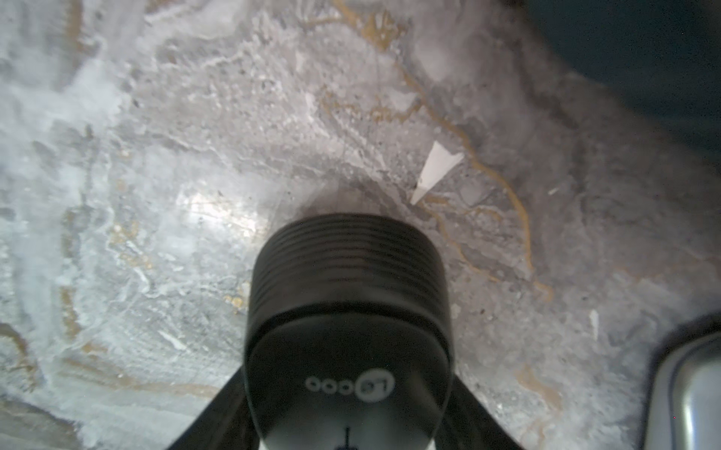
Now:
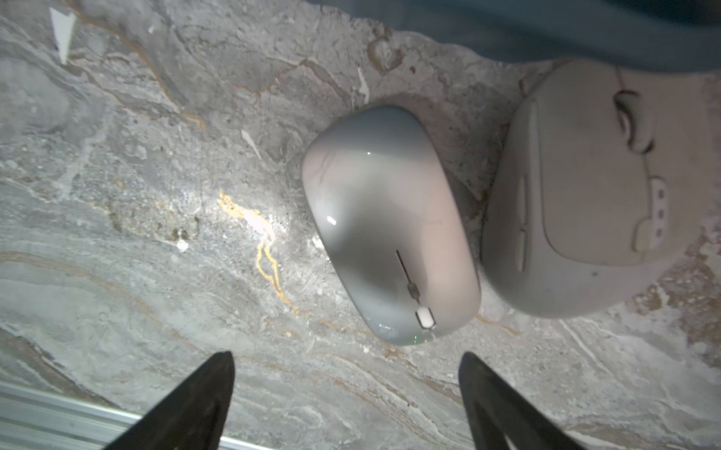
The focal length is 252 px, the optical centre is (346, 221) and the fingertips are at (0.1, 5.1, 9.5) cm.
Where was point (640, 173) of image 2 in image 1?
out of view
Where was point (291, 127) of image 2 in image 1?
[652, 316]
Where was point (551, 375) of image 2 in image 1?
out of view
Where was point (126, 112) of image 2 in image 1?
[462, 268]
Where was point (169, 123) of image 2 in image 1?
[509, 289]
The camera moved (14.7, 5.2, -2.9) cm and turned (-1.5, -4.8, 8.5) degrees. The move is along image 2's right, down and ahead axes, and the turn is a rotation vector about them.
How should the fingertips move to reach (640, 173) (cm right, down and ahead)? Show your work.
In image 1: out of view, so can't triangulate
Depth by eye ≈ 8.2 cm
Right of the camera = (x - centre x) * depth / focal length = (640 - 346) * 8.2 / 252 = 9.6 cm
Down from the camera = (y - centre y) * depth / focal length = (173 - 221) * 8.2 / 252 = -1.6 cm
From the fingertips = (right, down, depth) - fingertips = (9.6, -1.6, 8.2) - (0.1, 5.1, 9.5) = (9.5, -6.7, -1.3) cm
Would closing now pinch that exact spot? no
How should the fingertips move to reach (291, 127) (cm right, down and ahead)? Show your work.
In image 1: (652, 316)
Lens distortion: small
Corrected for the turn = (652, 316) rotated by (1.5, 4.8, -8.5) degrees = (720, 267)
Shift in x = 720 - 291 = 429 px
Pixels from centre = 720 - 346 = 374 px
Depth = (focal length * move right - pixels from centre * move ahead) / shift = (252 * 14.7 - 374 * (-2.9)) / 429 = (3704.4 - (-1084.6)) / 429 = 4789 / 429 = 11.2 cm
Right of the camera ≈ -2.4 cm
Down from the camera ≈ -3.9 cm
From the fingertips = (right, down, depth) - fingertips = (-2.4, -3.9, 11.2) - (0.1, 5.1, 9.5) = (-2.5, -9.0, 1.7) cm
Would closing now pinch that exact spot? no
